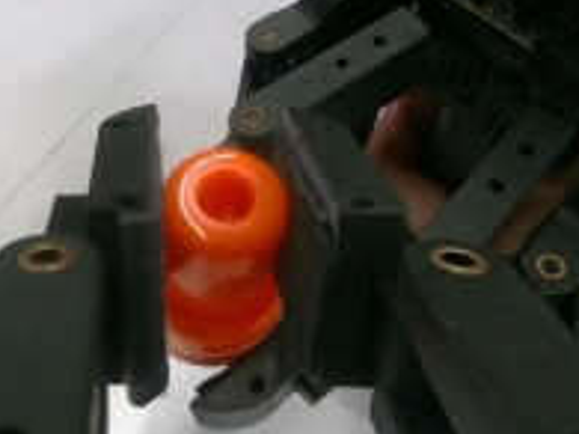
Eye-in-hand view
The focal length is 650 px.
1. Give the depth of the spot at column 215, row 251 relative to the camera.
Close to 9.2 cm.
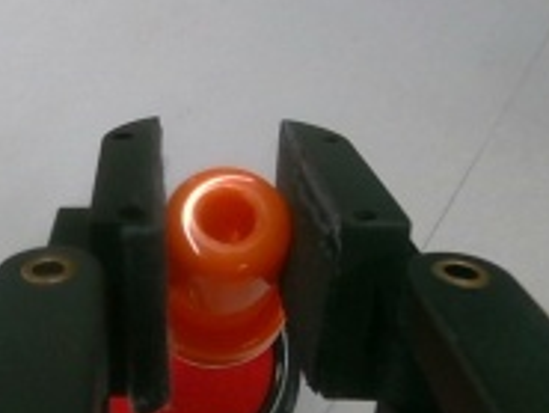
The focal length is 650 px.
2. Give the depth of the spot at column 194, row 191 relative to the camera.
Close to 10.1 cm.
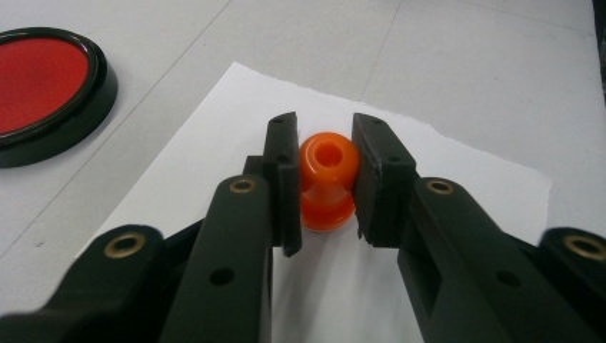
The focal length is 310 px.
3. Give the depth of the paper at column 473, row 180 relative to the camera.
Close to 12.3 cm.
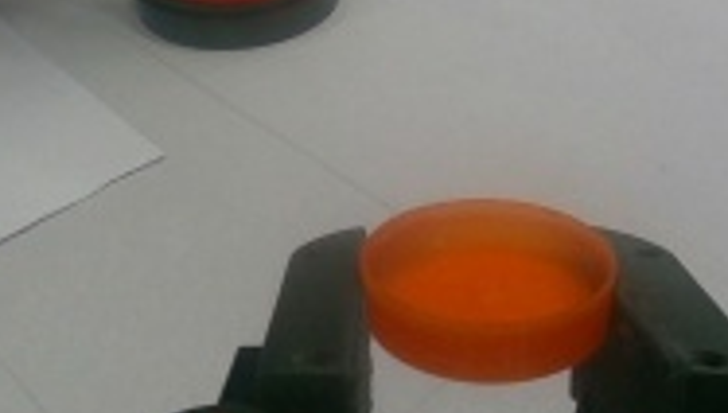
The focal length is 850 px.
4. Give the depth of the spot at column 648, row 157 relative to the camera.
Close to 22.2 cm.
